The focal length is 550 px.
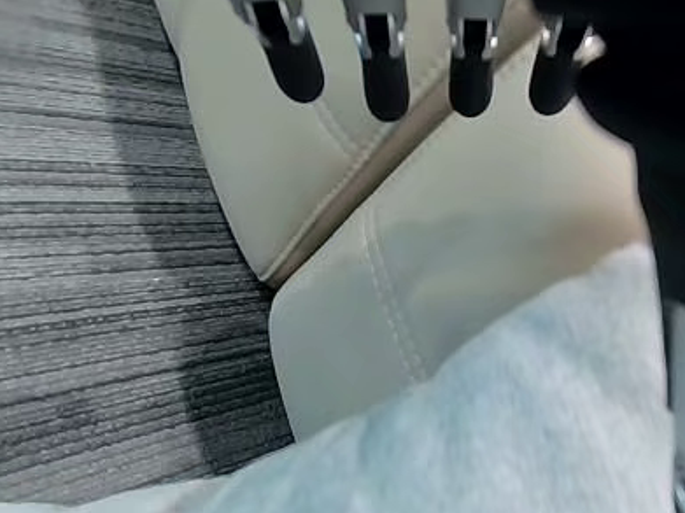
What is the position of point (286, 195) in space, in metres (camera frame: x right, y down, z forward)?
(-0.037, -0.042, 0.397)

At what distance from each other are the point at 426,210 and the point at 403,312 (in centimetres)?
5.3

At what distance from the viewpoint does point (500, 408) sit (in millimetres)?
155

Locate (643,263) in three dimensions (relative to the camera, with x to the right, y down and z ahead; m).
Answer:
(0.094, 0.002, 0.159)

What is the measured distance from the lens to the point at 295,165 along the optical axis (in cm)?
38.3

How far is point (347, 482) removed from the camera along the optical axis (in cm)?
16.2

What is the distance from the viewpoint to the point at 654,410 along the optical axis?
0.140 meters

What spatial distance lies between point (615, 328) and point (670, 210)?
113mm

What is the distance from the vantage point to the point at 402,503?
0.151 metres

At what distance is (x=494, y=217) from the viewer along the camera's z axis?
0.237 m

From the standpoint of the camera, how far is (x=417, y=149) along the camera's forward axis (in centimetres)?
28.8

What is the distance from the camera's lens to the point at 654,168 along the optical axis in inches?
2.08

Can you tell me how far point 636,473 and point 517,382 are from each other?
0.041m

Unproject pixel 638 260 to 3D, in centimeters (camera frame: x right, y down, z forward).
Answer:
(9.3, 0.1, 16.1)

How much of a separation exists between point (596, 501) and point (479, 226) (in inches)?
5.30

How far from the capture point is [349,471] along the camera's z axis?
16.5 centimetres
